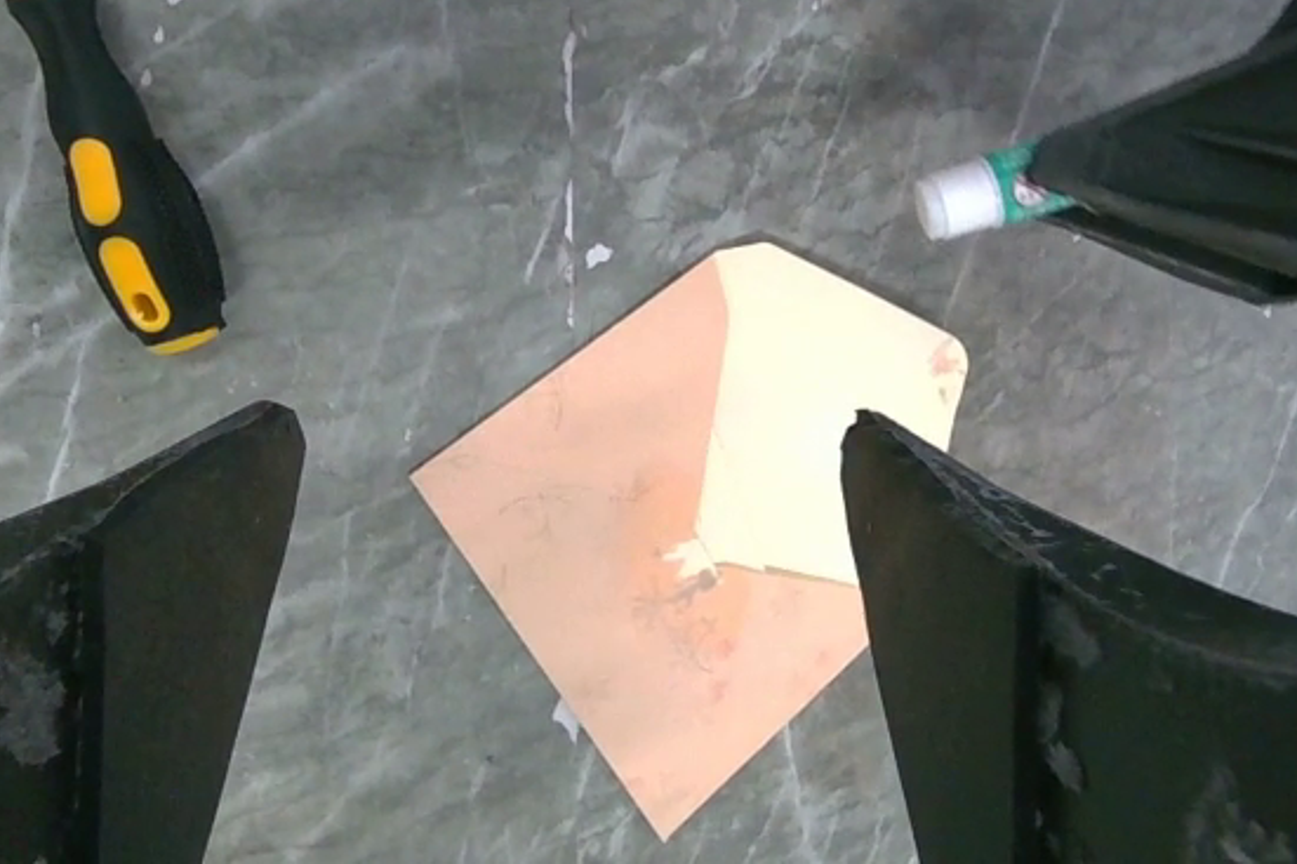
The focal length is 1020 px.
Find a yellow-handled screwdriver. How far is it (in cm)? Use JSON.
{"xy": [137, 210], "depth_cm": 21.8}
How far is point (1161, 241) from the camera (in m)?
0.275
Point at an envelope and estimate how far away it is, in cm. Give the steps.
Location: (636, 497)
Edges: (534, 658), (962, 346)
Size in pixels = √((962 - 534)² + (658 - 346)²) = 530 px
Physical size ≈ 17.7 cm
Depth = focal length × physical size / size in pixels = 1020 × 17.7 / 530 = 34.1 cm
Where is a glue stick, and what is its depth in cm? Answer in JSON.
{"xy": [982, 194], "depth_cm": 26.1}
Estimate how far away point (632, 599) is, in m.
0.318
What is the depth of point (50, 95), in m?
0.216
